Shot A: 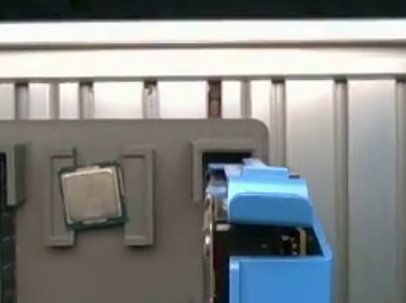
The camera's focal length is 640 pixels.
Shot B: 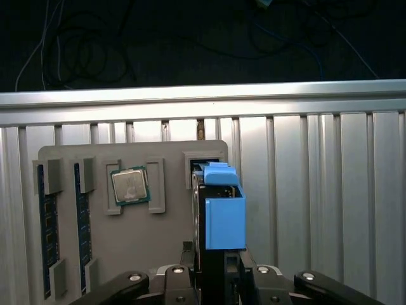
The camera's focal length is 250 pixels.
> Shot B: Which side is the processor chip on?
left
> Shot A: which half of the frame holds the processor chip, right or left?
left
